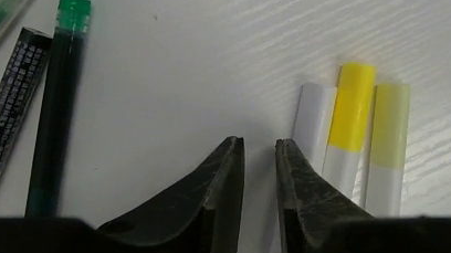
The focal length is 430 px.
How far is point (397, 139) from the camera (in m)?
0.16
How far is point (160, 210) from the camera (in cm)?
8.4
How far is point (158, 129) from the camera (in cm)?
14.9
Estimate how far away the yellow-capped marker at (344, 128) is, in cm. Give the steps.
Actual size: about 1.2 cm
Edges: (331, 126), (365, 132)
Apparent size = sqrt((365 - 331)^2 + (132 - 126)^2) = 35 px
Depth = focal length * actual size / apparent size = 430 * 1.2 / 35 = 14.7 cm
